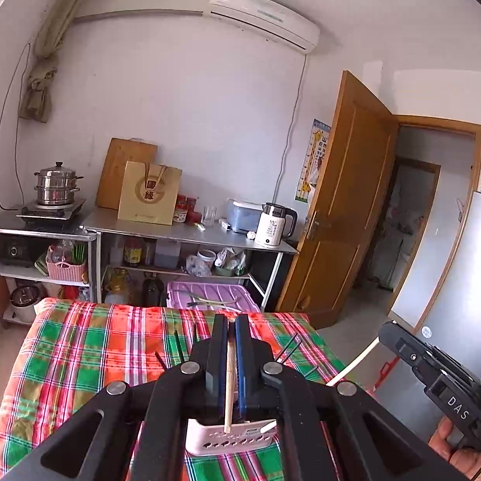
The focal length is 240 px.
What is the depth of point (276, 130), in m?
1.510
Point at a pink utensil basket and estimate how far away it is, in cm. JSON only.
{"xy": [232, 439], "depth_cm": 27.4}
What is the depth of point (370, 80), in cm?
144.8
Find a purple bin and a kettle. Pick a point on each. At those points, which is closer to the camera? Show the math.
Purple bin: pixel (212, 294), depth ≈ 148.5 cm
Kettle: pixel (274, 226), depth ≈ 128.8 cm
Depths: 128.8 < 148.5
Closer: kettle
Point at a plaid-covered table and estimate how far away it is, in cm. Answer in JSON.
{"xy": [81, 356], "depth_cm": 37.9}
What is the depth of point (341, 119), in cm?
114.7
